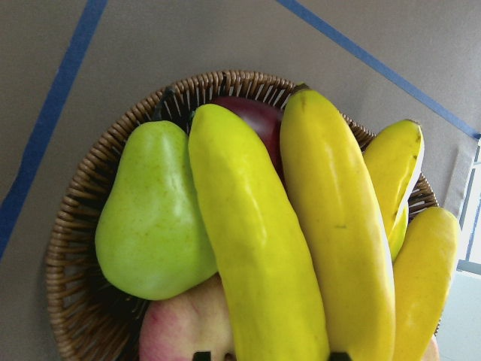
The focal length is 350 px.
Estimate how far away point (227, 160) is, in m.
0.152
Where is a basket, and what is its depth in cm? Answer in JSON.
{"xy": [95, 320], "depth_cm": 19.3}
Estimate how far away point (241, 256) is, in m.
0.145
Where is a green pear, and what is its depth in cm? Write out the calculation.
Position in the image: (152, 246)
Endpoints: (129, 138), (165, 299)
Span in pixels = √((165 − 129)² + (299 − 138)²) = 165 px
Real span ≈ 8.2 cm
Distance from the camera = focal length × real span / span in pixels = 350 × 8.2 / 165 = 17.4 cm
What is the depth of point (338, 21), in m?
0.296
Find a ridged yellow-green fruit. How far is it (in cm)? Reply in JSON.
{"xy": [259, 246], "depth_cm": 14.3}
